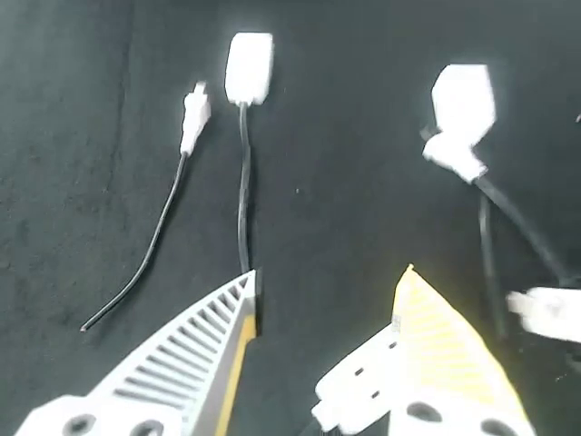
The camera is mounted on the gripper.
Q: Direction in the image for moving the black cloth located at (351,206) to the plug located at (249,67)? Answer up or down.
A: up
Q: In this wrist-camera shot, is the plug to the right or the left of the black cloth located at (351,206)?
A: left
Q: Considering the gripper fingers open to 7 cm, is the plug narrow enough to fit between them?
A: yes
